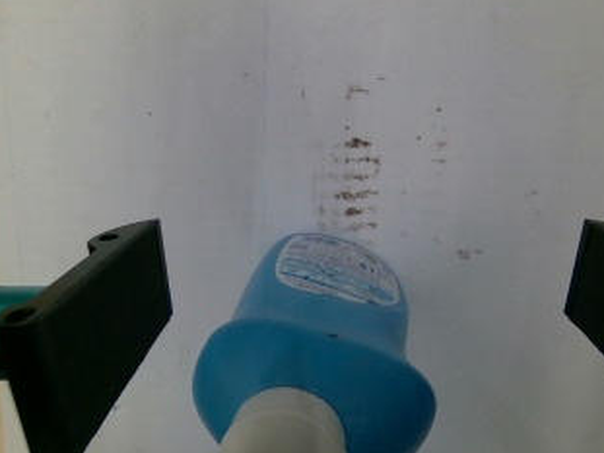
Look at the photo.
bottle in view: yes
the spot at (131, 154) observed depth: 290 millimetres
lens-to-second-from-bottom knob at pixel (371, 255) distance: not in view
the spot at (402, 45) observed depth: 257 millimetres
